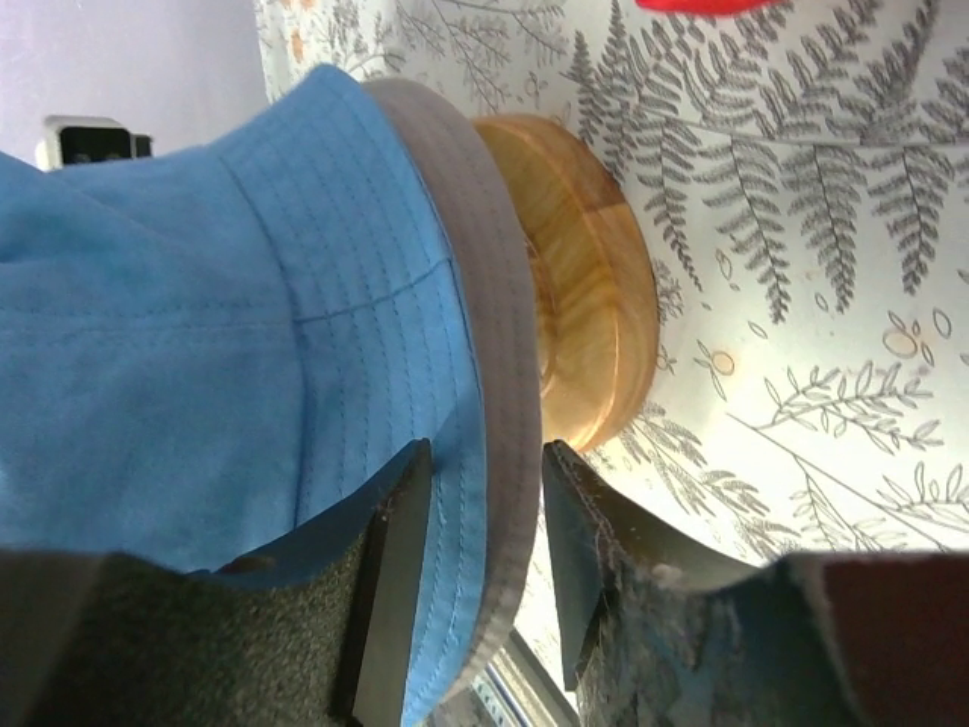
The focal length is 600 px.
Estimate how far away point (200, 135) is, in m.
0.554
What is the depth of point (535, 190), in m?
0.217
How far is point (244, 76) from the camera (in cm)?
54.6
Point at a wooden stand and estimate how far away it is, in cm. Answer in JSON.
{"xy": [586, 249], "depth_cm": 20.5}
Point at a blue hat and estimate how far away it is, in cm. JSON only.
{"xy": [233, 318], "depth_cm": 14.9}
